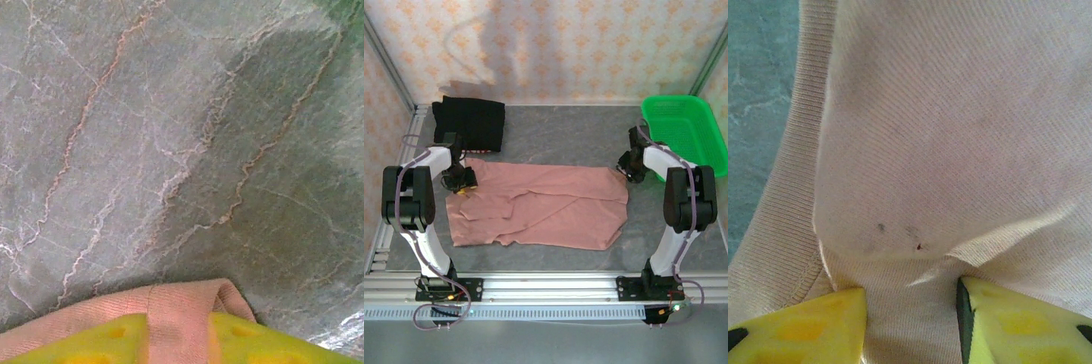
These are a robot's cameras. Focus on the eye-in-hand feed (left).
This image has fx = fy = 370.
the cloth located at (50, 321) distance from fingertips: 53 millimeters
